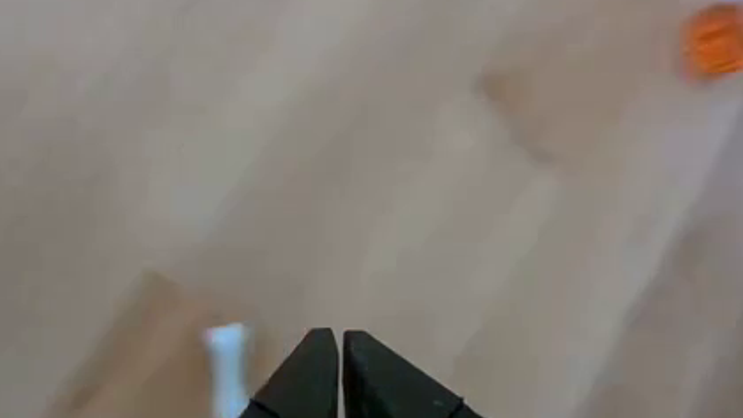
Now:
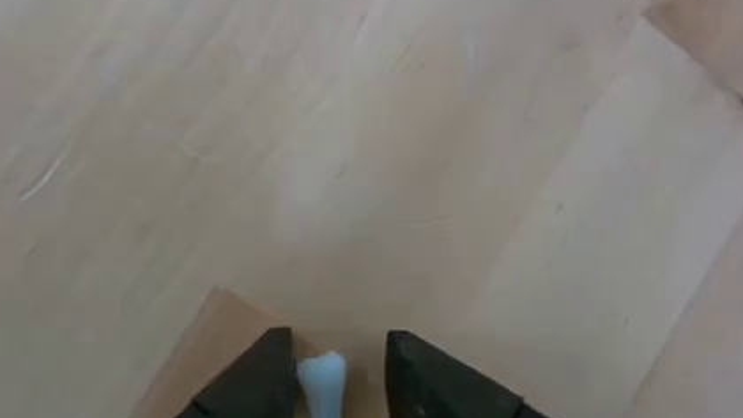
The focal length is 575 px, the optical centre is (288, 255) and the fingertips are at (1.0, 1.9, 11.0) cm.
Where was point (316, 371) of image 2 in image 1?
[220, 338]
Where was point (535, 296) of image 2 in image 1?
[382, 284]
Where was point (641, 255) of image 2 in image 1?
[460, 259]
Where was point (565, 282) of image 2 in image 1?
[404, 275]
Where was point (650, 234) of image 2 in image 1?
[468, 244]
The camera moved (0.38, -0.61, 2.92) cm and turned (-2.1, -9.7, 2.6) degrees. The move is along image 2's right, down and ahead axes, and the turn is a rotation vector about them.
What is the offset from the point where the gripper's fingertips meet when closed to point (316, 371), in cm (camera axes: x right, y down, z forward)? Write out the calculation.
In image 1: (220, 338)
Lens distortion: small
Without the rotation = (220, 338) rotated by (2.1, 9.7, -2.6) degrees = (321, 317)
Disparity in y = 317 − 371 = -54 px
Pixels from centre = 317 − 255 = 62 px
Depth = (focal length × move down − pixels from centre × move ahead) / disparity = (575 × (-0.61) − 62 × 2.92) / (-54) = (-350.75 − 181.04) / (-54) = -531.79 / (-54) = 9.8 cm
Right of the camera = (x − centre x) × depth / focal length = (316 − 288) × 9.8 / 575 = 0.5 cm
Down from the camera = (y − centre y) × depth / focal length = (371 − 255) × 9.8 / 575 = 2.0 cm
Offset = (right, down, depth) − fingertips = (0.5, 2.0, 9.8) − (1.0, 1.9, 11.0) = (-0.5, 0.1, -1.2) cm
Between the fingers? yes
